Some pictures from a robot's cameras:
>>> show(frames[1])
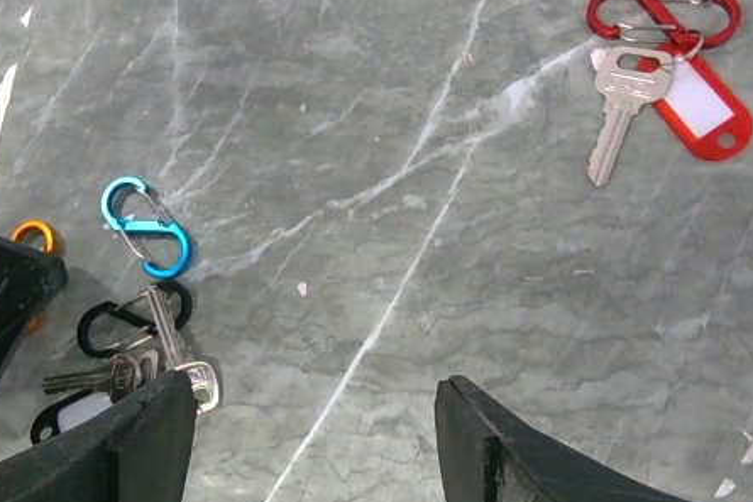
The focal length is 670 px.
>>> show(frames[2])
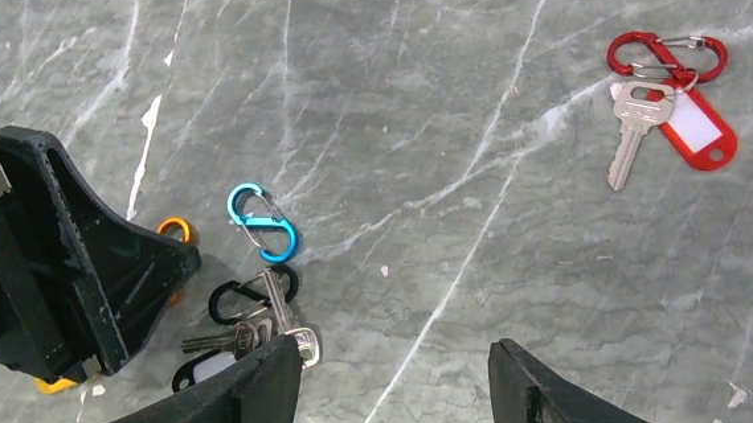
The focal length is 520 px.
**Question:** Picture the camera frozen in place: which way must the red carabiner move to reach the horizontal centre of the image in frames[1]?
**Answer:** left

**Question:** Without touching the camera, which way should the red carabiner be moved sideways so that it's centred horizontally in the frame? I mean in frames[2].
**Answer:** left

